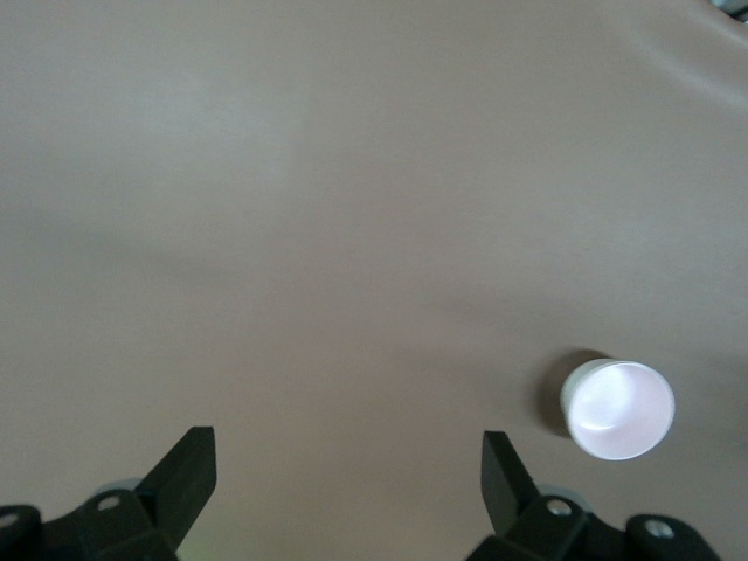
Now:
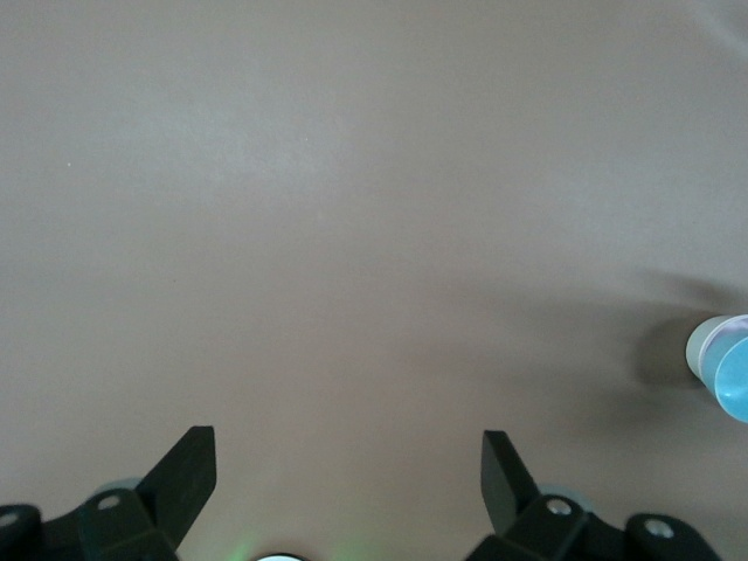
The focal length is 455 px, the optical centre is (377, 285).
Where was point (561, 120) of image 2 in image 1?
[448, 110]
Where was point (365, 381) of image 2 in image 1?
[196, 382]
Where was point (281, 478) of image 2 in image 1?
[90, 482]
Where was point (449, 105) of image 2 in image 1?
[319, 74]
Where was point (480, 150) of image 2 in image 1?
[352, 131]
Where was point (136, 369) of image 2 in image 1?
out of view
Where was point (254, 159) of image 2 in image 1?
[86, 107]
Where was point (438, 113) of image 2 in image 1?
[306, 82]
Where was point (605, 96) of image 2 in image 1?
[501, 88]
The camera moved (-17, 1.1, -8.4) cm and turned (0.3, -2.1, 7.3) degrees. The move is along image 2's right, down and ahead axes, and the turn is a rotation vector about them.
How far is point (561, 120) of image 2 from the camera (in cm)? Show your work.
Match in image 1: (448, 110)
Lens distortion: small
Without the rotation = (448, 110) rotated by (-0.3, 2.1, -7.3) degrees = (442, 103)
Parallax in x = 442 - 561 = -119 px
Pixels from centre = 442 - 377 = 65 px
Depth = (focal length * move right - pixels from centre * move ahead) / parallax = (455 * (-17) - 65 * (-8.4)) / (-119) = (-7735 - (-546)) / (-119) = -7189 / (-119) = 60.4 cm
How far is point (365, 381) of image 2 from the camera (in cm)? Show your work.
Match in image 1: (196, 382)
Lens distortion: small
Without the rotation = (196, 382) rotated by (-0.3, 2.1, -7.3) degrees = (228, 404)
Parallax in x = 228 - 365 = -137 px
Pixels from centre = 228 - 377 = -149 px
Depth = (focal length * move right - pixels from centre * move ahead) / parallax = (455 * (-17) - (-149) * (-8.4)) / (-137) = (-7735 - 1251.6) / (-137) = -8986.6 / (-137) = 65.6 cm
